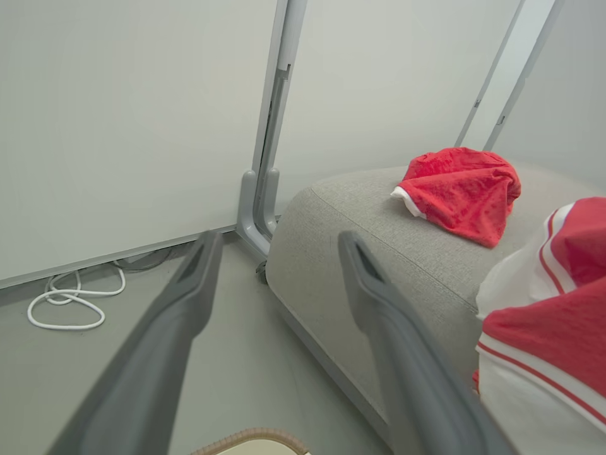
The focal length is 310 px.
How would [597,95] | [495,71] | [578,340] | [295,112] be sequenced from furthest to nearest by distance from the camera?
1. [495,71]
2. [597,95]
3. [295,112]
4. [578,340]

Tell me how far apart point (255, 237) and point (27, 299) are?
0.513m

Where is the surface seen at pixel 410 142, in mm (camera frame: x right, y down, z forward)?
(418, -331, 1203)

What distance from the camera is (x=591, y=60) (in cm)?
104.8

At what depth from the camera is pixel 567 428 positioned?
0.190 meters

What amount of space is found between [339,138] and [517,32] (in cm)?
95.0

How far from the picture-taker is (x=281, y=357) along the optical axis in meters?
0.630

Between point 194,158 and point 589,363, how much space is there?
67.1 cm

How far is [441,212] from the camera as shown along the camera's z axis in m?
0.426

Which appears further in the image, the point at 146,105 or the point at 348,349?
the point at 146,105

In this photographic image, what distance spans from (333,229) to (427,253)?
0.449 feet

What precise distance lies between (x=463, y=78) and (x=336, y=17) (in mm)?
735

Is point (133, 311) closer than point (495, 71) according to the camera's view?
Yes

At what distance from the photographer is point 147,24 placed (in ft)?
1.566

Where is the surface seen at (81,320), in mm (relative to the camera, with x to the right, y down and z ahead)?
(-440, 185, 592)

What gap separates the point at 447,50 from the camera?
40.85 inches

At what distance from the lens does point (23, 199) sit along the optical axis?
1.612ft

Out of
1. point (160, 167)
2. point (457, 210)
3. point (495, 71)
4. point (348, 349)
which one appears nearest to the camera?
point (457, 210)

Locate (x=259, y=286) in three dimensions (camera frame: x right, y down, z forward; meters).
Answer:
(-0.109, 0.149, 0.784)

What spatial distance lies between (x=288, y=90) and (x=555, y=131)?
1.107 metres

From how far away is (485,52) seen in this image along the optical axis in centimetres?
117.5

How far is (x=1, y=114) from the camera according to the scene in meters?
0.417

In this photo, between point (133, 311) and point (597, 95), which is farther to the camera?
point (597, 95)
